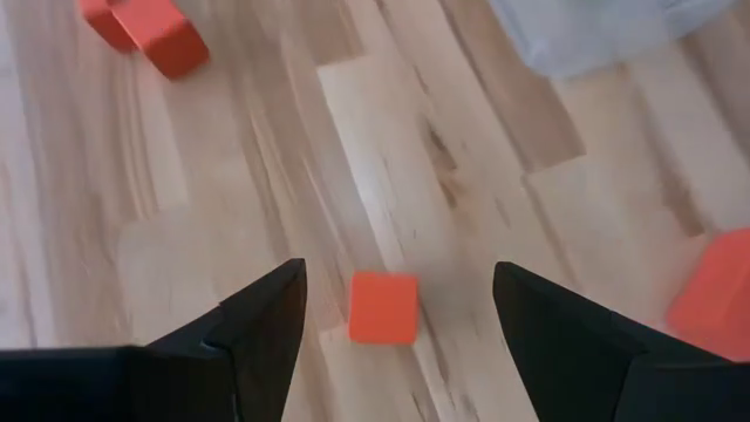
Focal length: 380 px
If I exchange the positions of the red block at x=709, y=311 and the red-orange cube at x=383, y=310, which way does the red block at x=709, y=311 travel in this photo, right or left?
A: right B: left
B
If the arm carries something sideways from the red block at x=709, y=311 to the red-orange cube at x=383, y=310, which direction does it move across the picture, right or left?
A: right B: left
B
